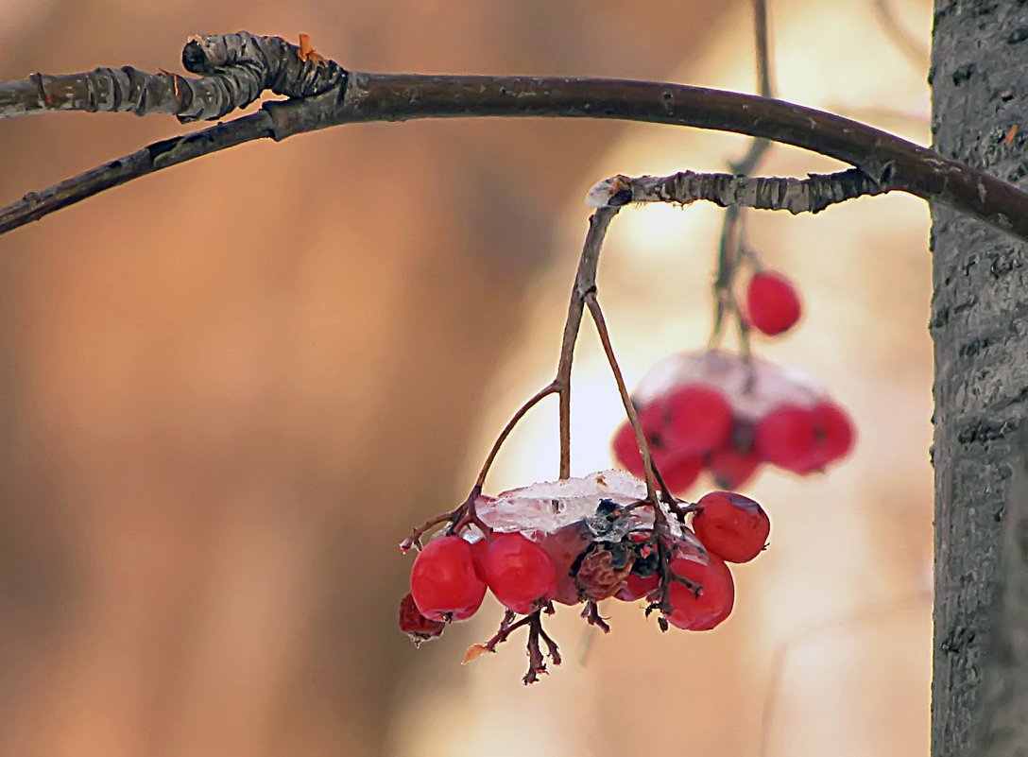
The camera is separated from the red berry seen at (x=446, y=580) by 22.9 cm.
The camera sees the tree branch seen at (x=738, y=189) at a depth of 20.9 cm.
The berry cluster seen at (x=582, y=558) lies at roughly 22.9 cm from the camera.
From the camera's viewpoint, the closer of point (x=967, y=324) and point (x=896, y=154) is point (x=896, y=154).
From the lens, point (x=1027, y=32) is about 24.1 cm away.
The photo places point (x=763, y=196) at a depth of 20.9 cm.
The berry cluster seen at (x=582, y=558) lies at a distance from the red berry seen at (x=446, y=580) of about 1.6 cm.
A straight line from the tree branch seen at (x=738, y=189) to point (x=1027, y=32) would be 5.6 cm long.
